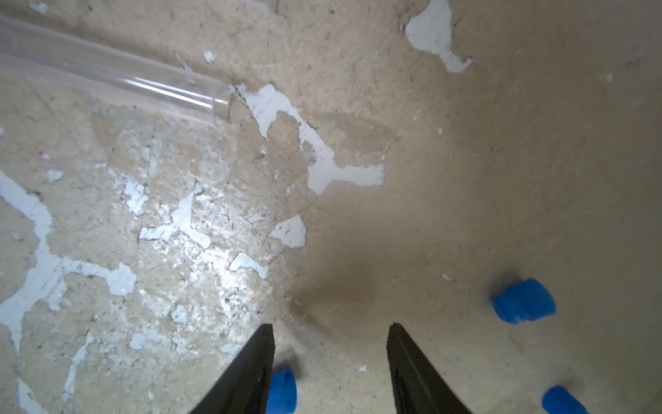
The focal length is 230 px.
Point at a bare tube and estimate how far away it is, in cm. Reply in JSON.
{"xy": [127, 79], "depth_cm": 8.6}
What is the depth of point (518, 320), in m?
0.107
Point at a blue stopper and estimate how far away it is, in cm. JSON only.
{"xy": [525, 302], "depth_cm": 10.5}
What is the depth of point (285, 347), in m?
0.111
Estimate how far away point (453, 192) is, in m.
0.106
